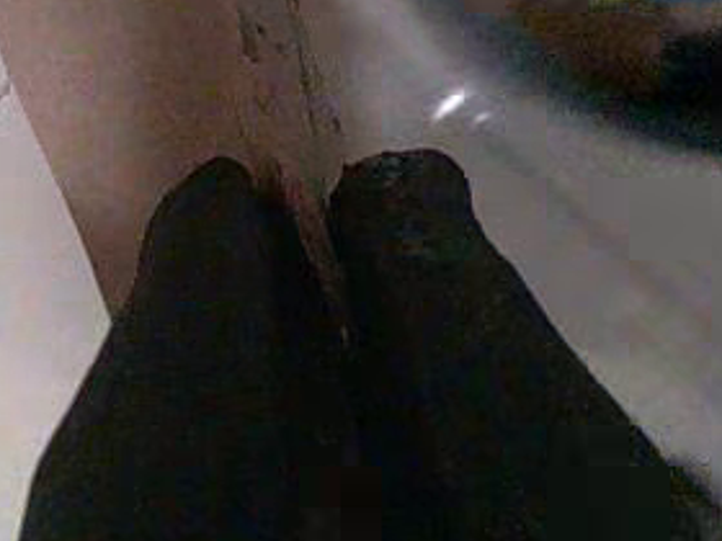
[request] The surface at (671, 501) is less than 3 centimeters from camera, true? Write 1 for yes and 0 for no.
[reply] 0
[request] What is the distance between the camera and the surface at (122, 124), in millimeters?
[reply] Around 109 millimeters
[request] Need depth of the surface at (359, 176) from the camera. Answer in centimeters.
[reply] Around 9.4 centimeters
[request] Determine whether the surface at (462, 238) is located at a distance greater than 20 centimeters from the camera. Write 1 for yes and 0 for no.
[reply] 0
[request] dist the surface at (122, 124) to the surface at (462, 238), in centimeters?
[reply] Around 4.6 centimeters
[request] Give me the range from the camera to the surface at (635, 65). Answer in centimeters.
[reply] Around 48.3 centimeters
